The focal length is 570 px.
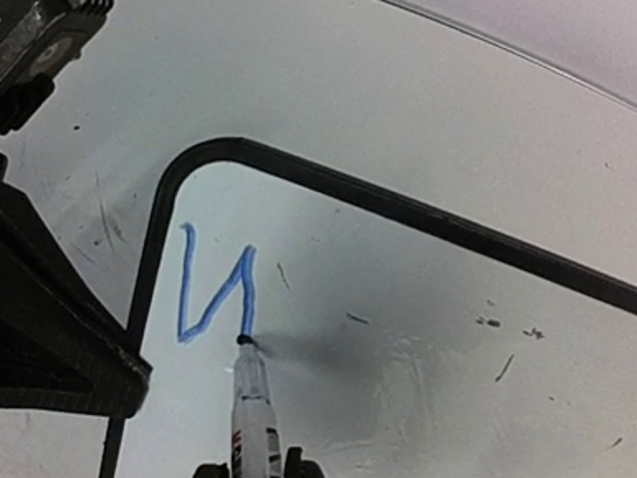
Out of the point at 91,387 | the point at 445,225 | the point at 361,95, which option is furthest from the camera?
the point at 361,95

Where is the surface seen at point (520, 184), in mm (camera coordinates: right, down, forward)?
(154, -40, 417)

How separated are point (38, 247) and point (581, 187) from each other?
1.304ft

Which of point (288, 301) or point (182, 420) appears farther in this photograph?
point (182, 420)

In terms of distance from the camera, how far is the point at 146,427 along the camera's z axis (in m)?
0.173

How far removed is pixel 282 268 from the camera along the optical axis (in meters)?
0.142

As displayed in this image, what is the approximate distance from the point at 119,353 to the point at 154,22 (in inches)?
16.46

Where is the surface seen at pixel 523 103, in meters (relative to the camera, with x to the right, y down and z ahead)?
(0.183, -0.116, 0.473)

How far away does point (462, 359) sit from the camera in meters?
0.137

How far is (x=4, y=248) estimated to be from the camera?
0.144m

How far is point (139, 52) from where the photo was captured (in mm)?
463

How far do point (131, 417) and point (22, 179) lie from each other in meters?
0.267

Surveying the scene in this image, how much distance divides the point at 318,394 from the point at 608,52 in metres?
0.515

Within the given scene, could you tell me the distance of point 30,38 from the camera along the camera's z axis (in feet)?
0.393

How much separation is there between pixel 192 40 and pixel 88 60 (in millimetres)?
95

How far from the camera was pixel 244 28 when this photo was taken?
0.496 metres

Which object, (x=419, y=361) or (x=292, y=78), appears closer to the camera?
(x=419, y=361)

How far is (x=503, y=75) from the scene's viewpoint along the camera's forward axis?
49.5cm

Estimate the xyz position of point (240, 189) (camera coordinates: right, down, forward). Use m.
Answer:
(-0.019, -0.012, 0.139)

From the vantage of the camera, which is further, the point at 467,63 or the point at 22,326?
the point at 467,63

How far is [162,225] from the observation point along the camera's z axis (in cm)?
14.8

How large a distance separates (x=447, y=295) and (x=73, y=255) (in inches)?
10.91

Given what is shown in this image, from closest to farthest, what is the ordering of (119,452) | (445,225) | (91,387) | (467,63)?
(445,225)
(91,387)
(119,452)
(467,63)
